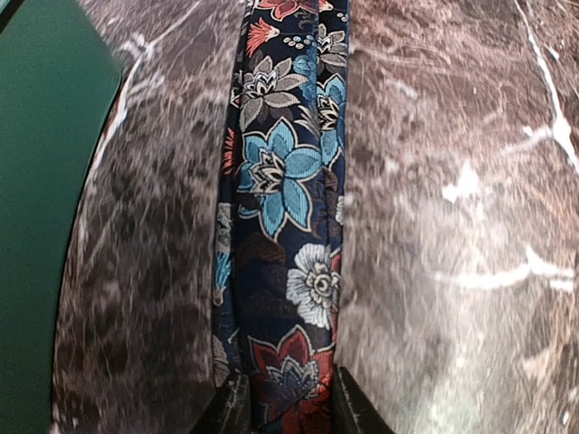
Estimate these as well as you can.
Please compute the straight-line distance between the point at <99, 39> and the point at <340, 230>. (in cm) Number only.
=> 14.0
Do you think the point at <137, 174> or the point at <375, 313> is closer to the camera?
=> point at <375, 313>
Where along the depth axis is the point at <340, 230>, counting from the camera? (in cm) Number only.
=> 10.7
distance from camera to the point at <117, 183>? (in cm) Number only.
=> 12.6
Find the depth of the point at <303, 155>. (in cm) Number only.
=> 10.4
Compute the depth of the point at <99, 39> in camera coordinates. (in cm) Number only.
=> 11.4
